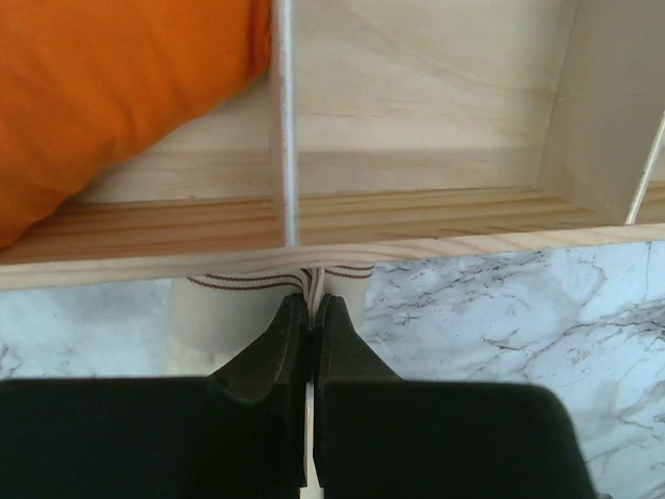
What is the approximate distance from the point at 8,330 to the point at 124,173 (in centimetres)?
7.8

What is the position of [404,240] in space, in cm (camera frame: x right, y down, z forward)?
(1.9, -0.4, 11.3)

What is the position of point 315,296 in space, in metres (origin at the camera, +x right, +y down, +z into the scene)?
(-0.007, 0.014, 0.138)

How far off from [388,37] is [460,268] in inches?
3.94

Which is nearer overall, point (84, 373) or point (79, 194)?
point (79, 194)

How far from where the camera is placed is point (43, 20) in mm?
73

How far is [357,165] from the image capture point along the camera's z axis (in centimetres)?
14.8

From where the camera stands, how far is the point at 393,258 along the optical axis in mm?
115

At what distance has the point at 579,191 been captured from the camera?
145 millimetres

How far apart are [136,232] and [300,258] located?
0.047 meters

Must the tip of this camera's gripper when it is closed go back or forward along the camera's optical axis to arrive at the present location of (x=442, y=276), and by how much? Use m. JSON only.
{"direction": "forward", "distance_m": 0.033}

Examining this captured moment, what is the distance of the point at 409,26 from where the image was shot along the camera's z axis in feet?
0.434

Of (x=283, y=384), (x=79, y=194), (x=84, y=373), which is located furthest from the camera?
(x=84, y=373)

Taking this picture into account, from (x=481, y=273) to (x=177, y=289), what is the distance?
13.2 cm

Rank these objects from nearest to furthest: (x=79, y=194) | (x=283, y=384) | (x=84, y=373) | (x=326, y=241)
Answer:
(x=283, y=384)
(x=326, y=241)
(x=79, y=194)
(x=84, y=373)

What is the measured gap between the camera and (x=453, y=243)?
11.7 centimetres

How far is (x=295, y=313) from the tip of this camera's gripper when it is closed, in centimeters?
2.9

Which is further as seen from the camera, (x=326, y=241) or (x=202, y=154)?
(x=202, y=154)

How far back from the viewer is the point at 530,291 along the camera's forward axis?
198 mm

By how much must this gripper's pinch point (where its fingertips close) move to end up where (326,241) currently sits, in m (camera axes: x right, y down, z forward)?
(0.004, -0.022, -0.039)

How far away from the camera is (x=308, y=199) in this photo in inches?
5.63

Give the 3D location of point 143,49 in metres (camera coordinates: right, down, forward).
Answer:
(-0.039, -0.042, 0.083)

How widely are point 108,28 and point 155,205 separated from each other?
6.4 centimetres

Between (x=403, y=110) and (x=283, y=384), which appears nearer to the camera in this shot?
(x=283, y=384)

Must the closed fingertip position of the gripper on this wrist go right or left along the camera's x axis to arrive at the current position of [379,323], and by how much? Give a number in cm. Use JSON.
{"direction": "right", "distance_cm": 2.7}

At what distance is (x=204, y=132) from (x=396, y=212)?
68 mm

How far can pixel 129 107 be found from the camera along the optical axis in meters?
0.090
